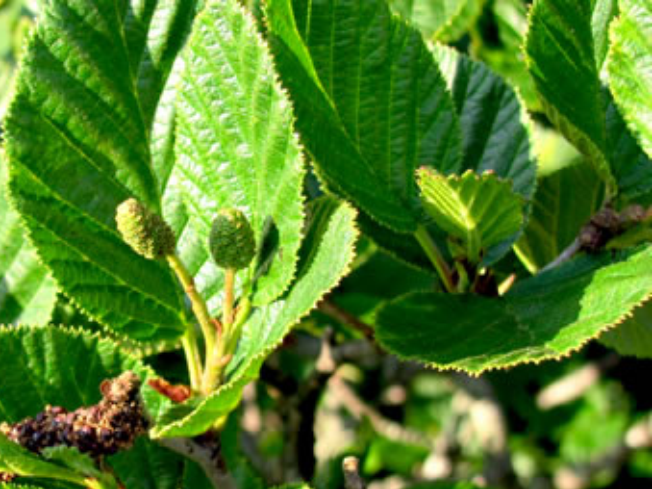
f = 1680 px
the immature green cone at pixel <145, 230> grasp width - 8 millimetres.
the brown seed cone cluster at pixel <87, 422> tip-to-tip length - 25 millimetres.
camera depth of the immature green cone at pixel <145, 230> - 314 millimetres.
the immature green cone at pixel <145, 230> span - 13 millimetres.
